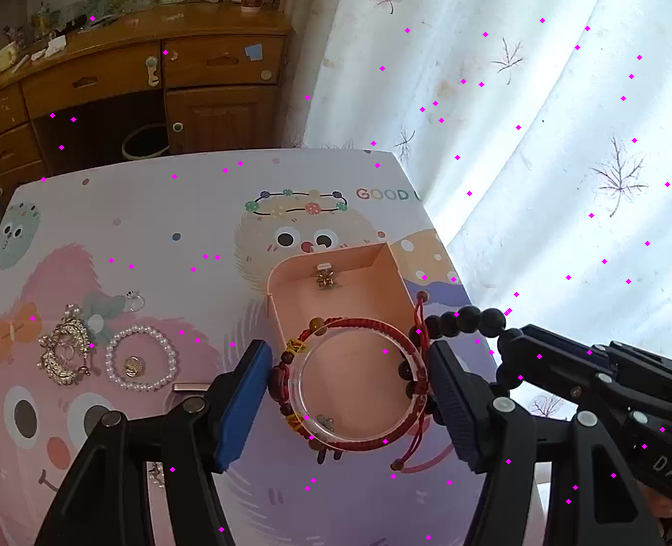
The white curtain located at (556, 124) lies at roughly 7.3 inches from the camera.
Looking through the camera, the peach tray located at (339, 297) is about 12.8 inches away.
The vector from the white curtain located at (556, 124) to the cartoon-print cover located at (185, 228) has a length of 15.7 inches.
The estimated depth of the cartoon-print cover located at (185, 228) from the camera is 12.8 inches.
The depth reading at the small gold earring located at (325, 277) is 12.6 inches.
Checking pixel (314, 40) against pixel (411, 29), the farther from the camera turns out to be pixel (314, 40).
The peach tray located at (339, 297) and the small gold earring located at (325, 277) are 1.0 inches apart.
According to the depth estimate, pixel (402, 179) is 18.1 inches from the camera.
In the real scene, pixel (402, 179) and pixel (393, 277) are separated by 8.6 inches, point to point.
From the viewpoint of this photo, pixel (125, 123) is 26.7 inches away.
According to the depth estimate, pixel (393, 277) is 12.2 inches from the camera.
